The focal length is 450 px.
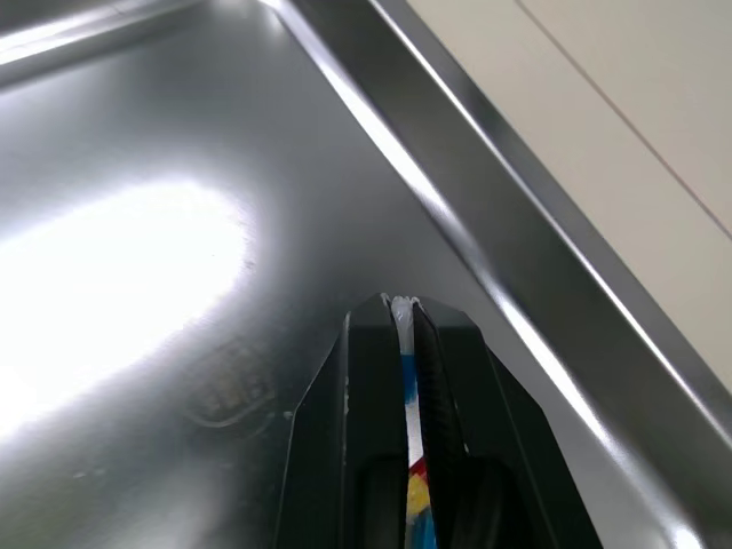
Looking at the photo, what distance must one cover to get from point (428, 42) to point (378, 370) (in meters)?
0.14

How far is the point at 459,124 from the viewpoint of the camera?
0.16 meters

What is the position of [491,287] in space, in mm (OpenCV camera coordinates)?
(46, 3, 161)

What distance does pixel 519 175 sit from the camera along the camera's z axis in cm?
15.1

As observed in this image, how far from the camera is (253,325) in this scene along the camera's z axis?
138mm

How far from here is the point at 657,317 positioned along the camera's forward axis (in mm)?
140

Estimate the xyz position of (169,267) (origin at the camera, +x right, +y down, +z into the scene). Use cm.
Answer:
(-6.0, -0.4, 13.8)

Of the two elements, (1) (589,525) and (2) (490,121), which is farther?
(2) (490,121)

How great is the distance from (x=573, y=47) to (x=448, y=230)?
5.00 inches

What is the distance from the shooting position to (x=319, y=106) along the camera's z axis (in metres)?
0.17

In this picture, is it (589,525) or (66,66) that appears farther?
(66,66)

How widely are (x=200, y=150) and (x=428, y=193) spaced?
83 millimetres

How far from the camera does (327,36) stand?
17.6 cm

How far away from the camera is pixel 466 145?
159 mm

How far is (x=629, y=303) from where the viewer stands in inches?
5.52

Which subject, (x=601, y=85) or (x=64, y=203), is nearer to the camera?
(x=64, y=203)

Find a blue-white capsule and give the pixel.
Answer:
(407, 373)
